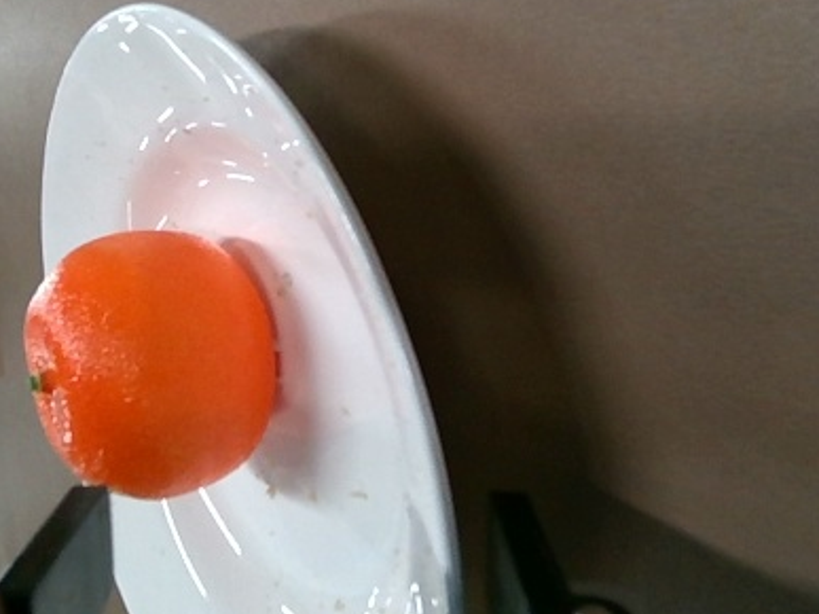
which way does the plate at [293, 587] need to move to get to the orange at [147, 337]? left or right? left
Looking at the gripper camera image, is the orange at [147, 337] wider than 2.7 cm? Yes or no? yes
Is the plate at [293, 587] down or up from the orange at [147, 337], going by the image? down
